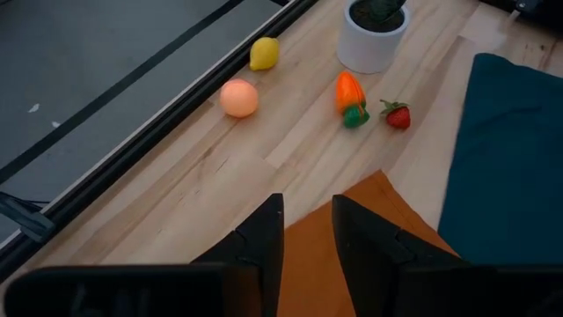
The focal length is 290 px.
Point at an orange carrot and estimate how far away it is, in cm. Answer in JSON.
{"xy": [349, 91], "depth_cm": 39.6}
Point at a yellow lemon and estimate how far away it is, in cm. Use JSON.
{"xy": [263, 54], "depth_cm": 43.3}
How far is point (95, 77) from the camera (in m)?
1.548
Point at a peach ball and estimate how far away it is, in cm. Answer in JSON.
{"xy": [239, 98], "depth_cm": 38.3}
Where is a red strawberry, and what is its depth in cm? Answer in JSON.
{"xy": [398, 114], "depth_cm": 39.1}
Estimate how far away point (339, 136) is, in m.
0.401
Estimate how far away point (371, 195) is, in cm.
35.6
